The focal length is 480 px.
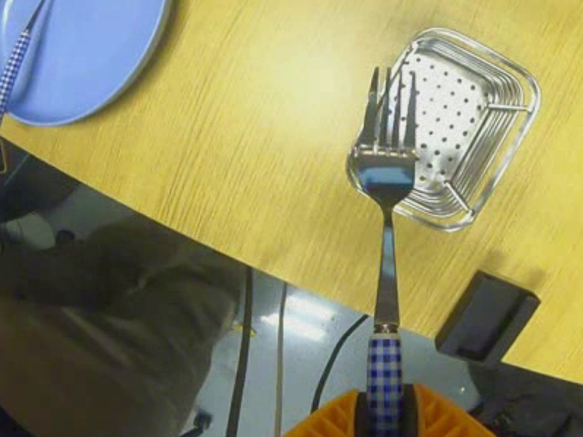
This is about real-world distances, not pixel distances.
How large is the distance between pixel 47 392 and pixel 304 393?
42.09 inches

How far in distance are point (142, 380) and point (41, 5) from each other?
0.42 metres

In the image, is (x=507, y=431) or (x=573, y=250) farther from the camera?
(x=507, y=431)

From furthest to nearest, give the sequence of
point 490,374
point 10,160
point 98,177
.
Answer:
point 490,374 > point 10,160 > point 98,177

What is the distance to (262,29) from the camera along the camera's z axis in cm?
32.5

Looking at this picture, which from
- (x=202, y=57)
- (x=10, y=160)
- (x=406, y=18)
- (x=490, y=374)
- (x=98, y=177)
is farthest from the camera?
(x=490, y=374)

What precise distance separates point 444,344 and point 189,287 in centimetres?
49.9

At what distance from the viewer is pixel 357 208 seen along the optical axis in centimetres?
34.9

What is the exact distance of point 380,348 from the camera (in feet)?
0.46

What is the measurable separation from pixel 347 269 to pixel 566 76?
235 millimetres

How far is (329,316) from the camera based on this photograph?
1.24 meters

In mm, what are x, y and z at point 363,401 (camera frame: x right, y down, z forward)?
(19, 61, 129)

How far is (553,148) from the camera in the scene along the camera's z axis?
0.31m

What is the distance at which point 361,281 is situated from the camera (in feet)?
1.19

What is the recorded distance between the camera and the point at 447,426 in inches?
4.32

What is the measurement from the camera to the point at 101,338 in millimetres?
473

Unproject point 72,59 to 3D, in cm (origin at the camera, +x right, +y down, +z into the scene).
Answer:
(-19.0, -14.7, 35.2)

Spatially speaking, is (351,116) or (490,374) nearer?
(351,116)

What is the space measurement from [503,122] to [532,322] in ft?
0.62

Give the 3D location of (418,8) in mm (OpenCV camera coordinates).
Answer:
(83, -171, 299)

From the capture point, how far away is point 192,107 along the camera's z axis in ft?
1.15

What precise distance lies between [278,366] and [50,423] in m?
1.03

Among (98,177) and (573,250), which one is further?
(98,177)
